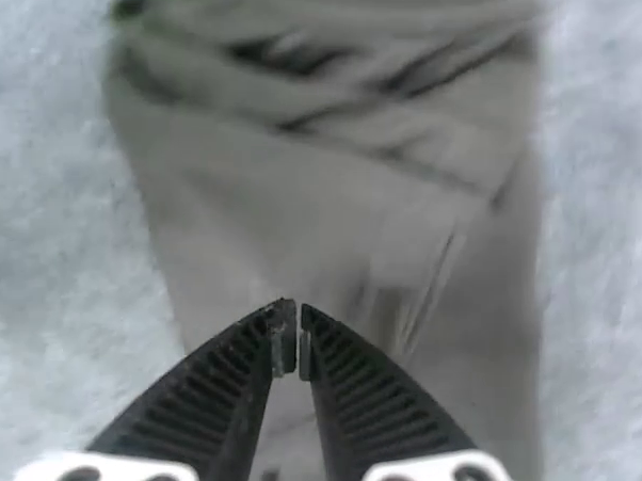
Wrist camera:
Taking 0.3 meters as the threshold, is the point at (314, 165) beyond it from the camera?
No.

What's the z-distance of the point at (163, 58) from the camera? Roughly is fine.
14 centimeters.

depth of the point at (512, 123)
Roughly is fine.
14 centimeters.

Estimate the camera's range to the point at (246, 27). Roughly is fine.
13 centimeters.

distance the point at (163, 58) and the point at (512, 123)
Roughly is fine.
10 centimeters.

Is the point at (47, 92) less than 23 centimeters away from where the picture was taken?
Yes.

